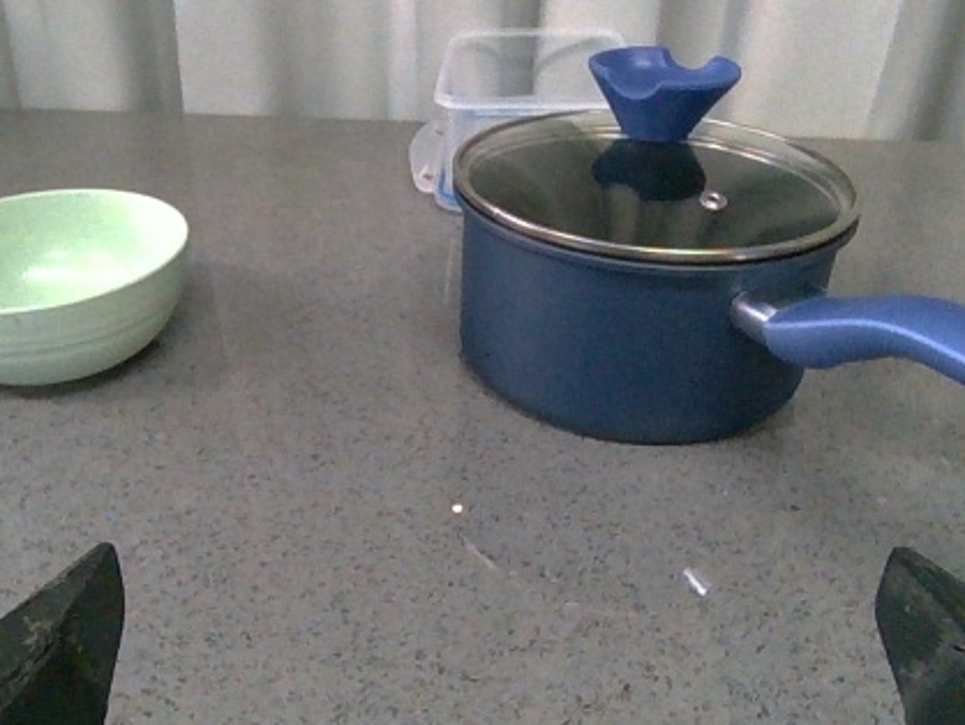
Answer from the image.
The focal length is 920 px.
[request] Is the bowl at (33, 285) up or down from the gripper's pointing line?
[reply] down
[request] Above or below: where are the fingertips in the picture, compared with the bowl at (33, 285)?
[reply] below
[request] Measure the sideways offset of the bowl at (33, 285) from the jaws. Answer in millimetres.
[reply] left: 198 millimetres
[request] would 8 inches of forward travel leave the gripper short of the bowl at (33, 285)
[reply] yes
